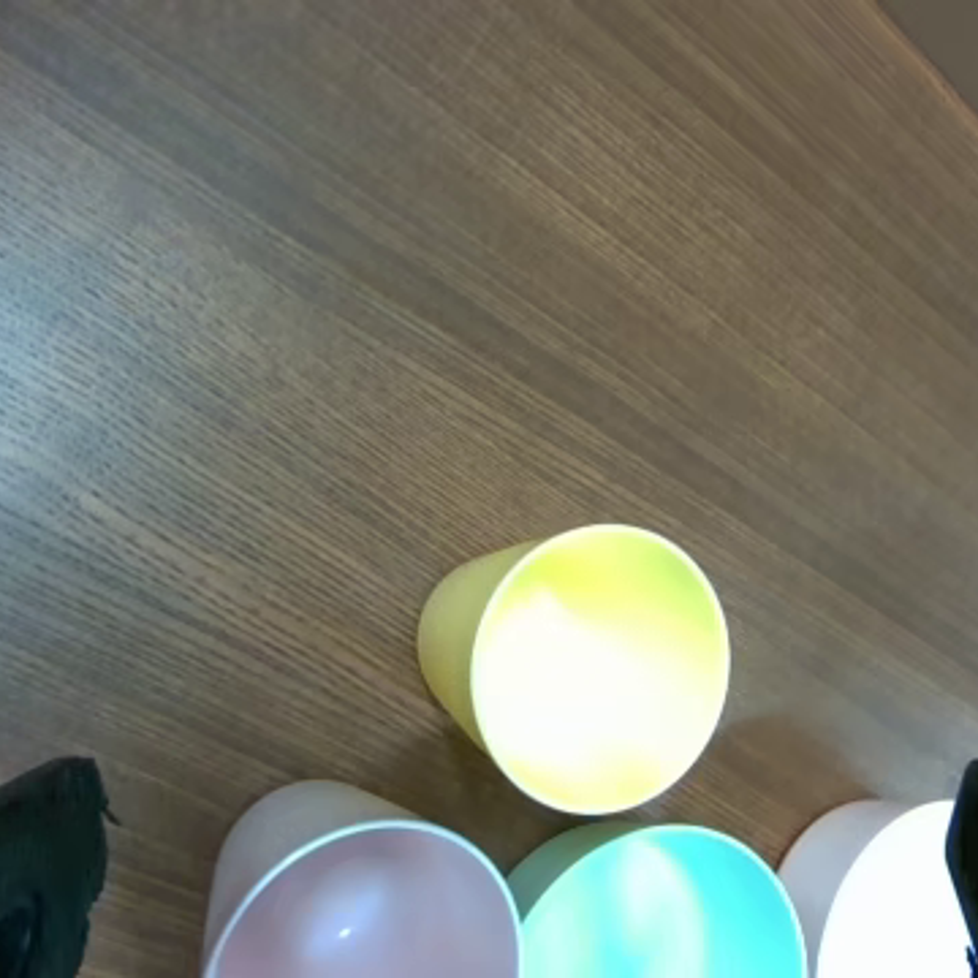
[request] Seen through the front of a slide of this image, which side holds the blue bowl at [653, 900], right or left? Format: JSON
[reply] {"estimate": "right"}
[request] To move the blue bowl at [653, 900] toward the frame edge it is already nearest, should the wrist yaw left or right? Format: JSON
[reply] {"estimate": "left"}
